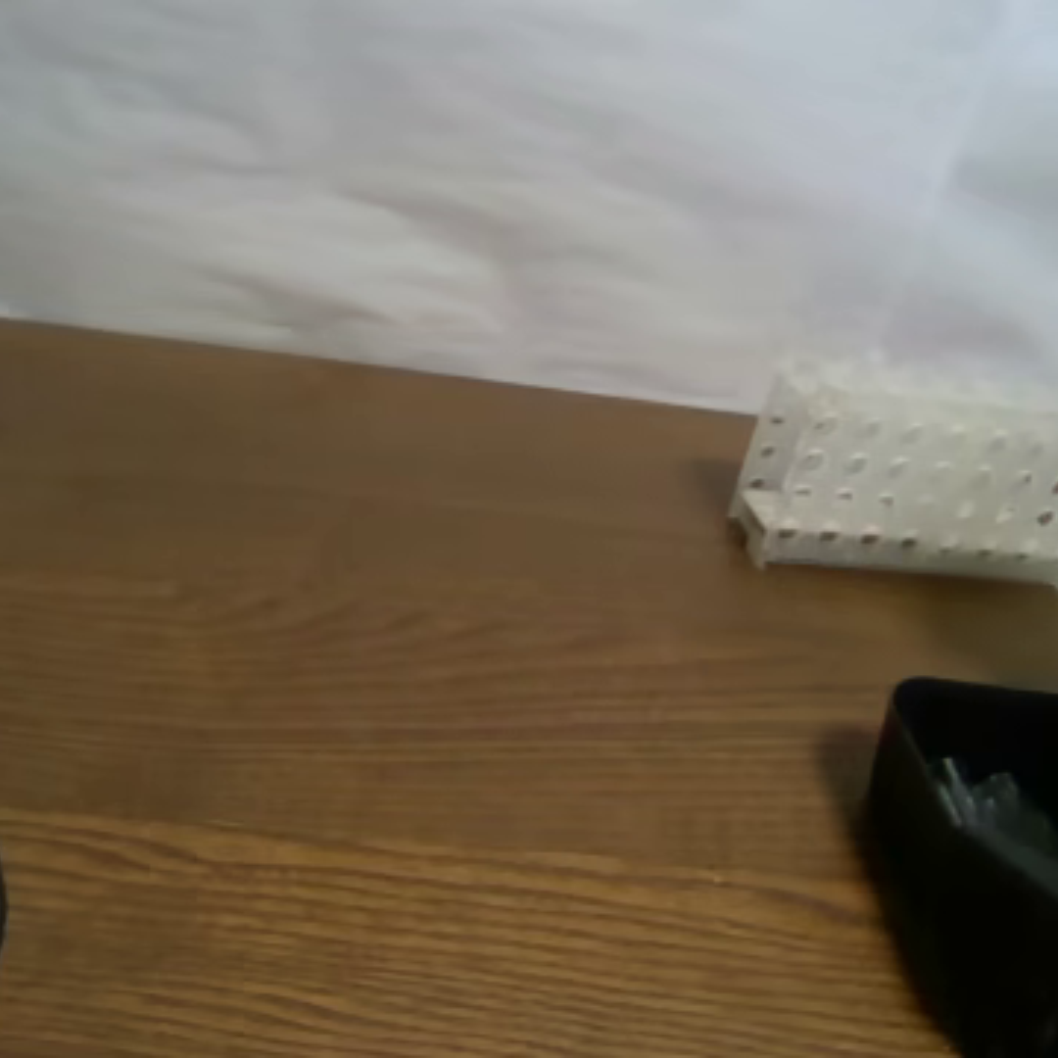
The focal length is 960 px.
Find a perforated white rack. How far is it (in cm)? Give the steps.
Pixel: (912, 474)
Edge pixels: (920, 570), (933, 383)
Size in pixels = sqrt((933 - 920)**2 + (570 - 383)**2) = 187 px
Physical size ~ 9.6 cm
Distance = focal length * physical size / size in pixels = 960 * 9.6 / 187 = 49.3 cm
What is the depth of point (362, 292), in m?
0.608
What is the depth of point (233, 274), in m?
0.605
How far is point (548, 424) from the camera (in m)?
0.590
